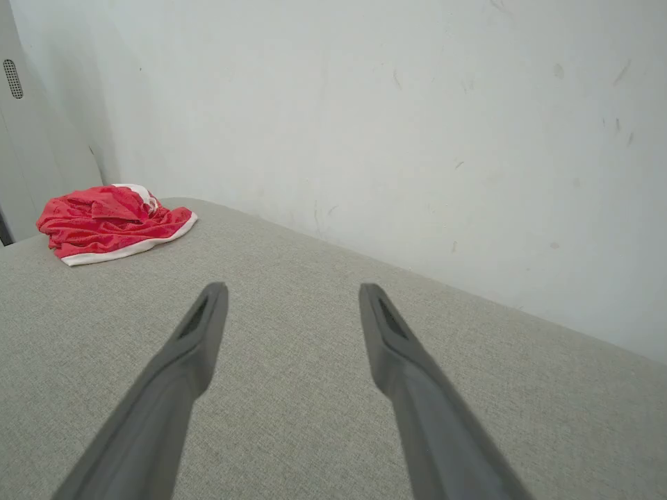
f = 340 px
- how far away is the spot at pixel column 38, row 312 from the camera in this shot
No need to be exact.
- Approximately 300mm.
- Would you say the spot at pixel column 186, row 187 is behind the spot at pixel column 236, row 85, depth-wise, from the camera's view? Reply YES or NO.
- YES.
- Depth to the spot at pixel column 604, row 59, please. No need to be exact.
- Depth: 411mm.
- So how far is the spot at pixel column 236, row 85 from the spot at pixel column 226, row 170? No need to be exact.
- approx 180mm
- Is the spot at pixel column 565, row 42 set back farther from the camera than the spot at pixel column 203, row 130? Reply YES or NO.
- NO.
- Depth to the spot at pixel column 226, row 170, please. No need to be exact.
- It's about 774mm away.
- Now find how far the spot at pixel column 186, row 187 is from the spot at pixel column 203, row 130. No need to be exact.
- 174mm
- Roughly how far is the spot at pixel column 38, row 312 from the spot at pixel column 604, row 59 in the actual scene? No need to be exact.
- It comes to 661mm.
